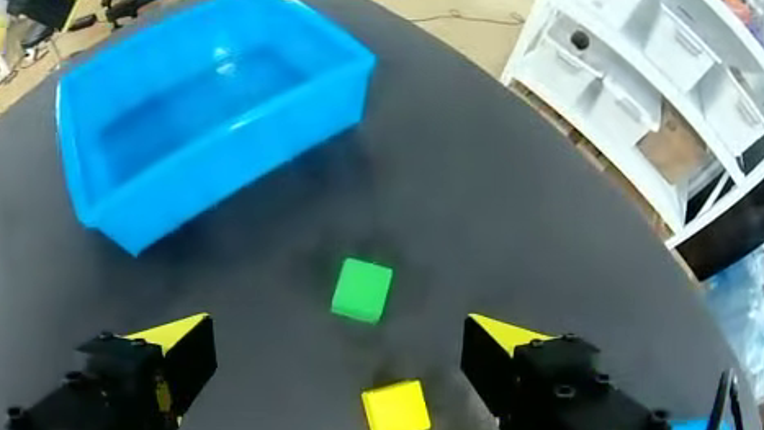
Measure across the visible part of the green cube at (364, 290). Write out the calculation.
Physical size: about 3.0 cm
Opposite edges: (335, 283), (386, 297)
Size in the image = sqrt((386 - 335)^2 + (297 - 283)^2) = 53 px
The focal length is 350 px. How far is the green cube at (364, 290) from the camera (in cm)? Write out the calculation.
Distance from the camera = focal length * physical size / size in the image = 350 * 3.0 / 53 = 19.8 cm
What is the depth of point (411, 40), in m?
0.355
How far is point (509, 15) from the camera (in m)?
1.711
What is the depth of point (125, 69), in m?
0.251
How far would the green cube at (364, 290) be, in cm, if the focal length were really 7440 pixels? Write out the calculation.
Distance from the camera = focal length * physical size / size in the image = 7440 * 3.0 / 53 = 421.1 cm
